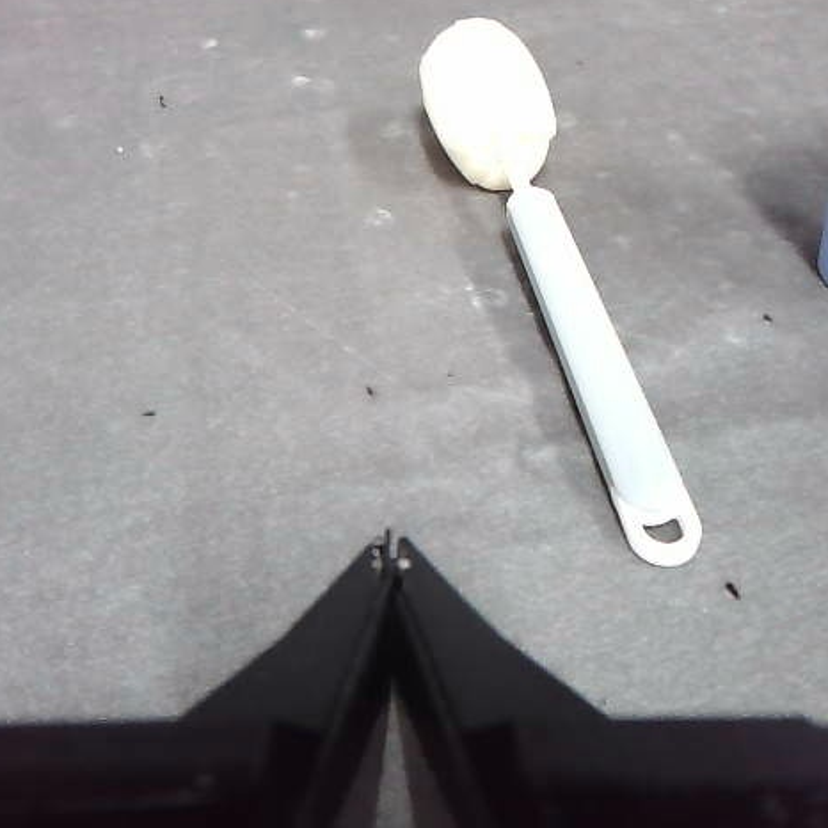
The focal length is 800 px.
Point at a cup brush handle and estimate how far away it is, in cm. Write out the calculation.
Pixel: (638, 468)
Edges: (570, 387), (628, 364)
Size in the image = sqrt((628 - 570)^2 + (387 - 364)^2) = 62 px
Real size ≈ 1.9 cm
Depth = focal length * real size / size in the image = 800 * 1.9 / 62 = 24.5 cm
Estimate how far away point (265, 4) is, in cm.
54.6
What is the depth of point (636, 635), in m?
0.202
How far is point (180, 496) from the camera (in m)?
0.239
